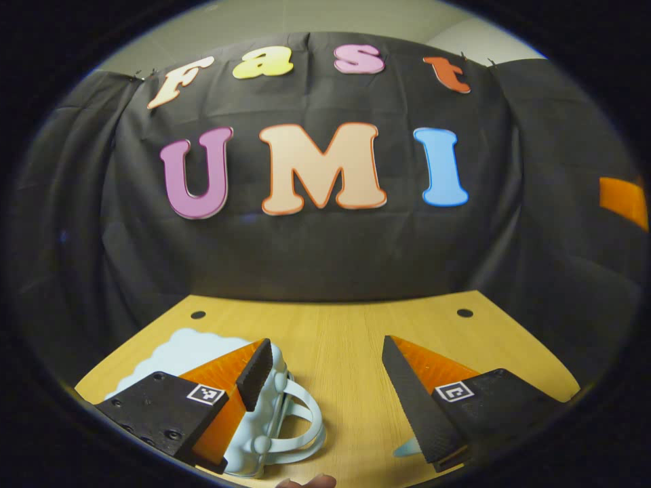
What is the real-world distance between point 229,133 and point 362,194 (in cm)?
44.1

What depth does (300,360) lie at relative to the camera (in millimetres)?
412

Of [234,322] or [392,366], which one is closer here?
[392,366]

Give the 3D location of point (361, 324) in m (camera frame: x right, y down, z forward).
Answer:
(0.098, 0.249, 0.544)

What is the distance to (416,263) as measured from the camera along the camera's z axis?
2.116 feet

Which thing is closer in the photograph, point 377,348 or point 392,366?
point 392,366

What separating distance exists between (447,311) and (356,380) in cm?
37.8

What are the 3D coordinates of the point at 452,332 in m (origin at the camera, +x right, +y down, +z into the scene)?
(0.332, 0.260, 0.451)

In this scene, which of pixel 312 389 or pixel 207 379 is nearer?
pixel 207 379

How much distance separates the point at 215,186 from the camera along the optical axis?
562 millimetres

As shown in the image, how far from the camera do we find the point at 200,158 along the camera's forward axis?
542 millimetres

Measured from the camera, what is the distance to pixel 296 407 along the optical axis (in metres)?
0.242

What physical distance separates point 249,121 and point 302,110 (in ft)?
0.533

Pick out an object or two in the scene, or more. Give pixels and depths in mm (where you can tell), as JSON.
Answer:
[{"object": "suitcase", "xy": [272, 420]}, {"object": "tabletop", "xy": [340, 339], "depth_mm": 487}]

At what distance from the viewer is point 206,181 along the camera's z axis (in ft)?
1.852

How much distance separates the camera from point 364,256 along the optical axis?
0.637m

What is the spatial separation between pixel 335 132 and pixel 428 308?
2.147ft

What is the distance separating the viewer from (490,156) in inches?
21.50
